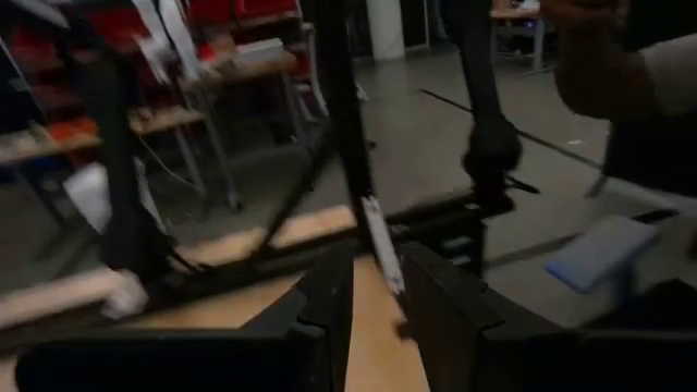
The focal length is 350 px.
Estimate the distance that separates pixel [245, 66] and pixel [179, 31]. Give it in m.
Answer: 0.438 meters
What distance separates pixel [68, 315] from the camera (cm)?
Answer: 58.4 centimeters
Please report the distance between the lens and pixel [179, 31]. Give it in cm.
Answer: 215.9 centimeters
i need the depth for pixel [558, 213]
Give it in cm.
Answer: 189.8 centimeters
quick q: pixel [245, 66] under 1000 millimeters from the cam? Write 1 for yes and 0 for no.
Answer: 0
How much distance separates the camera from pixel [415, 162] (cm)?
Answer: 272.5 centimeters
